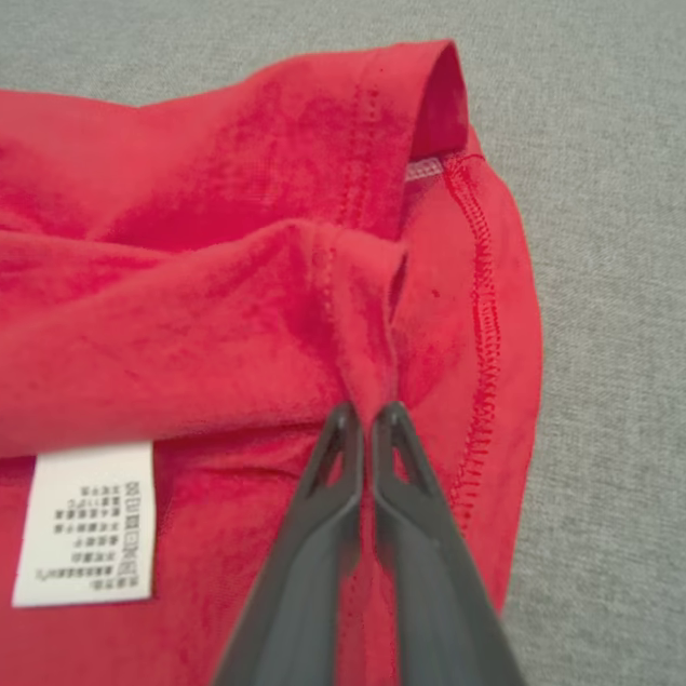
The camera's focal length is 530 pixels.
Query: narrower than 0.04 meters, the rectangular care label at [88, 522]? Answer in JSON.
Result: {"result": true}
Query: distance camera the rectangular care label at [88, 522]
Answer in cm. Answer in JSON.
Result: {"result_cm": 10.4}
